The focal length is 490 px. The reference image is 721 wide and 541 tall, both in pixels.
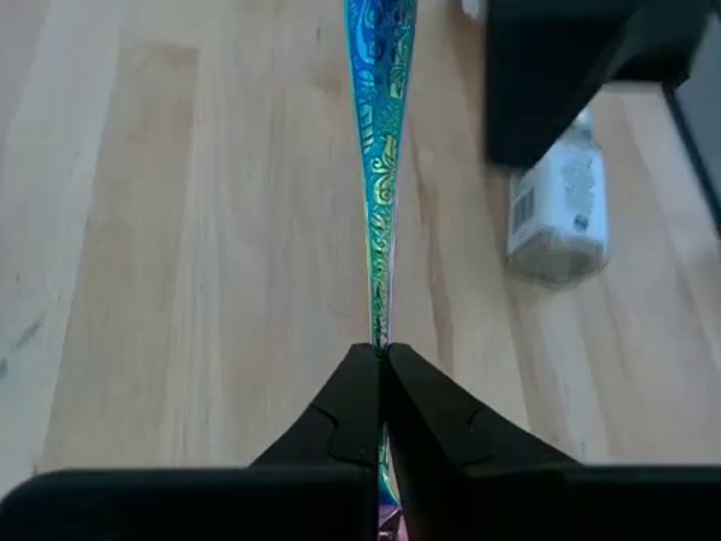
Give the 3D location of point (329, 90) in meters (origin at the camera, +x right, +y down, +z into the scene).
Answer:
(-0.021, -0.119, 0.322)

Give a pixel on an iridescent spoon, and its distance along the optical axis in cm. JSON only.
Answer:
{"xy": [376, 136], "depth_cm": 11.4}

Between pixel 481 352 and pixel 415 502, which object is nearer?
pixel 415 502

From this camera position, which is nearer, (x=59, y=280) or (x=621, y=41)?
(x=621, y=41)

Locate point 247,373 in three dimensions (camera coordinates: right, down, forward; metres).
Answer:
(-0.055, 0.050, 0.232)

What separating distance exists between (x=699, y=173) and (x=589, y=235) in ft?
0.61

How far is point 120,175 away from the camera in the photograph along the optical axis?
0.26m

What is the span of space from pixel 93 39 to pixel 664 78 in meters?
0.30

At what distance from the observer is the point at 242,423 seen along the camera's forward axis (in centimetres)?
22.3

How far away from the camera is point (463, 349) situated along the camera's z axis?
27.0 centimetres

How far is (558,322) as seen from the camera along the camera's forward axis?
11.61 inches

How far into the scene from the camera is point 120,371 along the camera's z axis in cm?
21.6

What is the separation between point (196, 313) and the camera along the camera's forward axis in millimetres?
238

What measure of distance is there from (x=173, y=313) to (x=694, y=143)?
0.42 m

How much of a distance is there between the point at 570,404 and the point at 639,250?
130mm

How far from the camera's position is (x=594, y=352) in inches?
11.55

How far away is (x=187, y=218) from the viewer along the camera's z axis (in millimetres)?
257

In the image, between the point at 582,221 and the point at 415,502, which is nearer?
the point at 415,502
